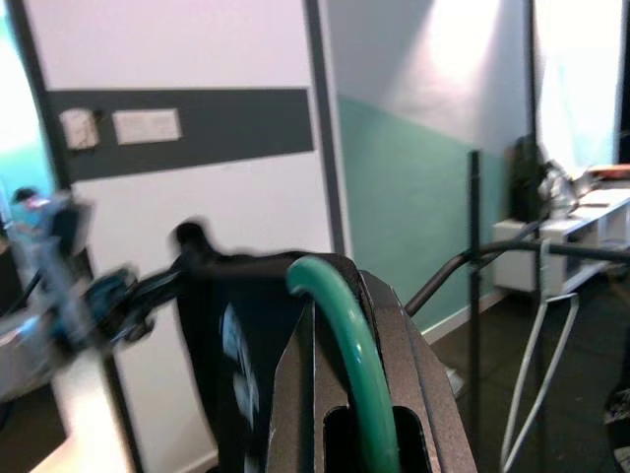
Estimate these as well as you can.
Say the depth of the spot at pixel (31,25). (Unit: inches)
That's 33.3 inches.
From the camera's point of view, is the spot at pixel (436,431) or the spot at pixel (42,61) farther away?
It would be the spot at pixel (42,61).
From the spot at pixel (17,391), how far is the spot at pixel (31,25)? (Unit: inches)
I get 33.8 inches.
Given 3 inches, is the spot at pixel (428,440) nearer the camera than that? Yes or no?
Yes.
